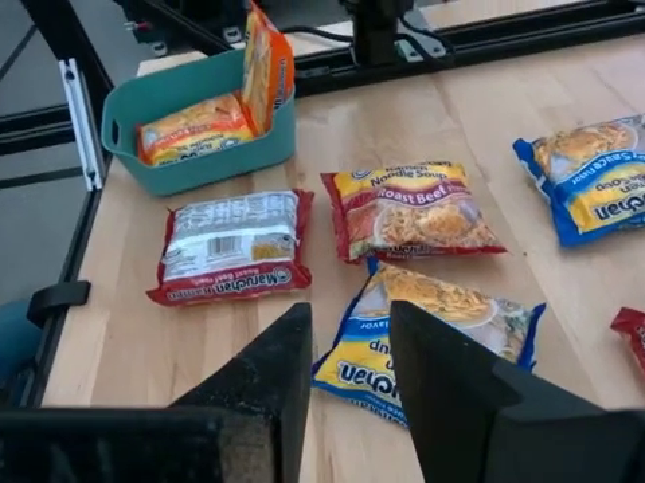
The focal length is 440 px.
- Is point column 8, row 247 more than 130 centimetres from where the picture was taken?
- yes
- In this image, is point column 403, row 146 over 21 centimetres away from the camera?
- yes
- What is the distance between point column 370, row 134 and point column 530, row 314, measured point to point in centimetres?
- 27.8 centimetres
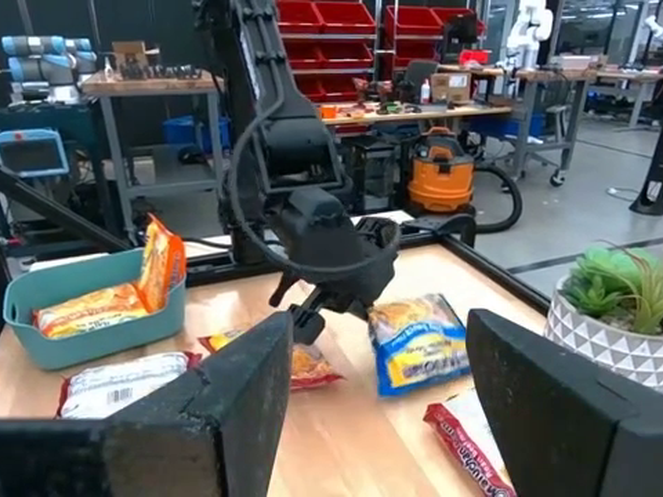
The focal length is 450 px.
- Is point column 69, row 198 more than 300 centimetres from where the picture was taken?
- no
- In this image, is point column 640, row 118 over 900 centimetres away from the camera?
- no
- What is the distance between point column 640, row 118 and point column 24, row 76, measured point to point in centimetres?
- 645.9 centimetres
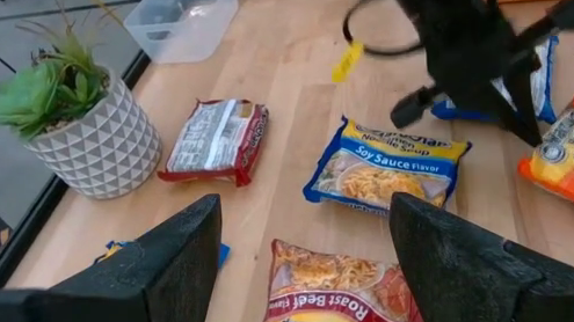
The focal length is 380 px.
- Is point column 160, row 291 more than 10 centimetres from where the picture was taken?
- no
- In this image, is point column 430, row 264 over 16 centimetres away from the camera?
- no
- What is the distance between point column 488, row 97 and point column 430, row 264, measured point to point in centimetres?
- 27.9 centimetres
